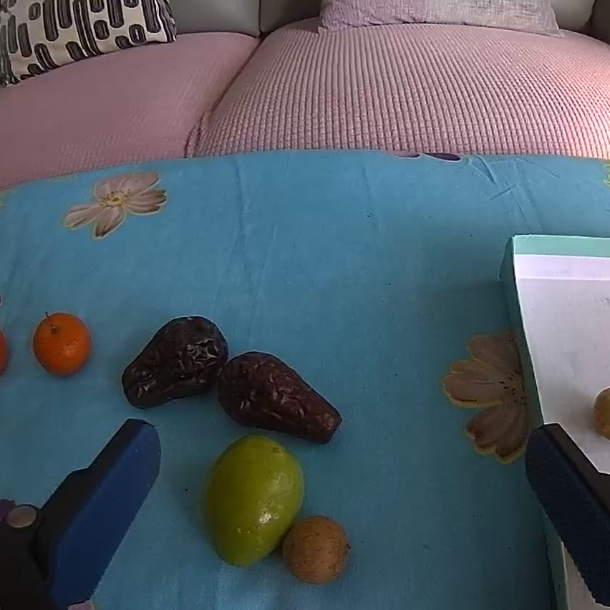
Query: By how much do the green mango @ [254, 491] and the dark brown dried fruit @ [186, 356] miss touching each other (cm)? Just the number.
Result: 4.2
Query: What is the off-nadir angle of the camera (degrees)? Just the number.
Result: 40
